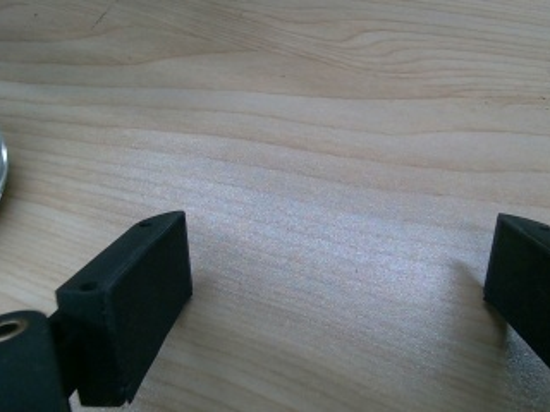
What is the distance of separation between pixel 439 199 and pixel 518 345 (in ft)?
0.12

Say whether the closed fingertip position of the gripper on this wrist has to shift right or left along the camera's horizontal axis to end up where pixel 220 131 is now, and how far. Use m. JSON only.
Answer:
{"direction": "left", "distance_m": 0.033}

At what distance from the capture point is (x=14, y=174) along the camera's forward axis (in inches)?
4.16

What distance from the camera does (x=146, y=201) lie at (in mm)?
97

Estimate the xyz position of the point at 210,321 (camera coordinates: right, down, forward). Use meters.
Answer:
(-0.013, 0.024, 0.080)

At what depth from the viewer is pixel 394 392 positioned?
0.229ft

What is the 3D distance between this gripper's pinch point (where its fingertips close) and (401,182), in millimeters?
27

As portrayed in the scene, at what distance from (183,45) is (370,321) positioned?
0.347 ft

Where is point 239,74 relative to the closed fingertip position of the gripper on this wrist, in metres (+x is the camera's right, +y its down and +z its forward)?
(-0.029, -0.047, 0.006)

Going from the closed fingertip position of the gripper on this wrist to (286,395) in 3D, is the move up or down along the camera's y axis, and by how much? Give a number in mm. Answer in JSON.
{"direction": "down", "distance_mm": 30}

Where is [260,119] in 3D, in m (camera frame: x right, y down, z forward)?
(-0.004, -0.025, 0.107)

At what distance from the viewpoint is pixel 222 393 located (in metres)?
0.07

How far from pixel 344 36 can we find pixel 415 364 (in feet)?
0.33

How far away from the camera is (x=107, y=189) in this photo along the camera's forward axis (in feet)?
0.33

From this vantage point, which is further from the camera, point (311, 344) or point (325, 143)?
point (325, 143)

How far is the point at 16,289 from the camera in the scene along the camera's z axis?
8.9 centimetres

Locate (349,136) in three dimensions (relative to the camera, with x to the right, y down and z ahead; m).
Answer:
(0.021, -0.019, 0.101)

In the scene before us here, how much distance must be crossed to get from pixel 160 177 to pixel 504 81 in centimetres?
10.2

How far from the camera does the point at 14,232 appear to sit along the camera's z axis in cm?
9.6

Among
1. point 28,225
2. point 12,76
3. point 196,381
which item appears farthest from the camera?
point 12,76

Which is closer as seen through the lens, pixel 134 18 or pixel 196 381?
pixel 196 381

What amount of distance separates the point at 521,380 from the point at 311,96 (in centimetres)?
8.6

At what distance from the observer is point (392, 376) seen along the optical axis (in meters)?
0.07

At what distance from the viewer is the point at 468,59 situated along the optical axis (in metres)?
0.11

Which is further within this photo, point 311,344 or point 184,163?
point 184,163

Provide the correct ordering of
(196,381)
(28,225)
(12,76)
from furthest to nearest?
1. (12,76)
2. (28,225)
3. (196,381)

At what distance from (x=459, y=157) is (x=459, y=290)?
36mm
